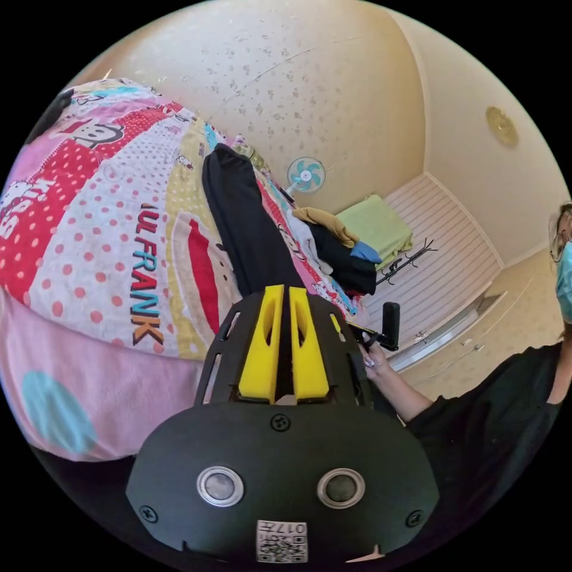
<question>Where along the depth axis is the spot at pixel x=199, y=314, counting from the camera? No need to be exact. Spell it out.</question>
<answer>one hundred forty-five millimetres</answer>
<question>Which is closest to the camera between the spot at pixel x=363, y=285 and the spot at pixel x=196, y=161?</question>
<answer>the spot at pixel x=196, y=161</answer>
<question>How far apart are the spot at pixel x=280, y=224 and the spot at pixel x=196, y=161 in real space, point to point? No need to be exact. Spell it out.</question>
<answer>four hundred ten millimetres</answer>
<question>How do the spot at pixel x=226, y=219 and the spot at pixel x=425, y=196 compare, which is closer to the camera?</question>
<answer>the spot at pixel x=226, y=219</answer>
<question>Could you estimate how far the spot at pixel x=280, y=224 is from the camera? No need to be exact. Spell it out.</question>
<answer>six hundred sixty-six millimetres</answer>
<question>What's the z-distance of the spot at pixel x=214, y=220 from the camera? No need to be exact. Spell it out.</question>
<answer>two hundred forty-nine millimetres</answer>
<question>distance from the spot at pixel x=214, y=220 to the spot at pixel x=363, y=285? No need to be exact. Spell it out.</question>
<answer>seven hundred ninety-nine millimetres</answer>
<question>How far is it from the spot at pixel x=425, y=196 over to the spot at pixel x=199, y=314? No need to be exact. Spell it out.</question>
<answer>three thousand three hundred fourteen millimetres</answer>
